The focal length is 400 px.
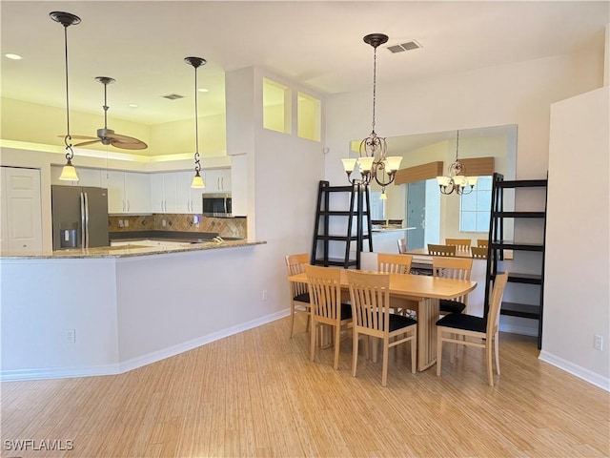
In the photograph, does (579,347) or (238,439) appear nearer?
(238,439)

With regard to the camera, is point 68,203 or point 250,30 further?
point 68,203

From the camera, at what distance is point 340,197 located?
6016mm

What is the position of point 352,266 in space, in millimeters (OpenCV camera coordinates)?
(681, 543, 5723)

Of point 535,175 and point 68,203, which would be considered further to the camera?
point 68,203

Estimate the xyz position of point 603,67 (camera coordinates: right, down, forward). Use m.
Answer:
(2.94, -1.59, 3.91)

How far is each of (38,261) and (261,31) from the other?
9.50 ft

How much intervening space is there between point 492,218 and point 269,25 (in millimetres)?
3079

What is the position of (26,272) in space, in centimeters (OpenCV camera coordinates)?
(-244, 38, 347)

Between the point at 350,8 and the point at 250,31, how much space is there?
0.99 m

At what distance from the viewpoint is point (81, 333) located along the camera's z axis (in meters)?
3.57

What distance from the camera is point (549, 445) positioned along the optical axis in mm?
2502

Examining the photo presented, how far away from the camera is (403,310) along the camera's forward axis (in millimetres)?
4516

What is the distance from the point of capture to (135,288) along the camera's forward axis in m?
3.76

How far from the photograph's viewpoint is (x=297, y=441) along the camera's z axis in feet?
8.37

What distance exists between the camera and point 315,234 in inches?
232

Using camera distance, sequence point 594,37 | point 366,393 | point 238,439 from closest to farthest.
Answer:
point 238,439, point 366,393, point 594,37

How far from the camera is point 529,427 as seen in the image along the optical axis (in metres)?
2.69

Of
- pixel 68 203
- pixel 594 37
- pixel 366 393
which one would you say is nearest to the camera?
pixel 366 393

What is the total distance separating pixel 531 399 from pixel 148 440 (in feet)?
9.26

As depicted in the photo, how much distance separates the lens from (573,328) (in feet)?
11.8

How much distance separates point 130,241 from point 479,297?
19.5ft

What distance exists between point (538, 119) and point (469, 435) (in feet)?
11.6
